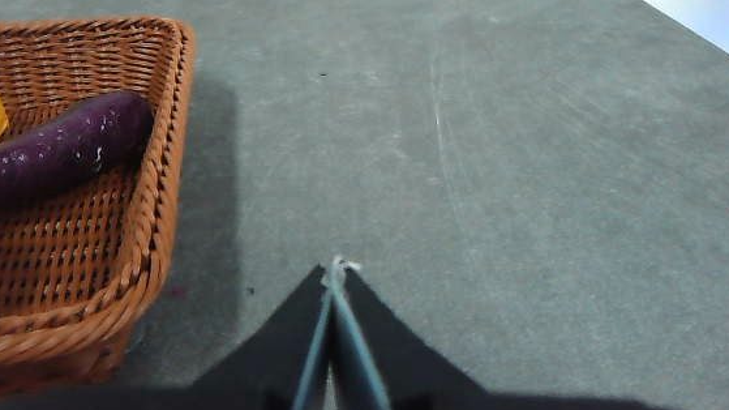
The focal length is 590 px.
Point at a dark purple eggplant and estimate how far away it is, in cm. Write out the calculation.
Position in the image: (103, 132)
Edge pixels: (23, 135), (49, 195)
Size in pixels = sqrt((49 - 23)**2 + (195 - 135)**2) = 65 px
True size ~ 3.2 cm
Distance from the camera = focal length * true size / size in pixels = 590 * 3.2 / 65 = 29.0 cm
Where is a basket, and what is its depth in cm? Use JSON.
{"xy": [81, 257], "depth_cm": 29.0}
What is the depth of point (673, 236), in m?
0.33
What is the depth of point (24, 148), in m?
0.29
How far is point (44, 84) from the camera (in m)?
0.40
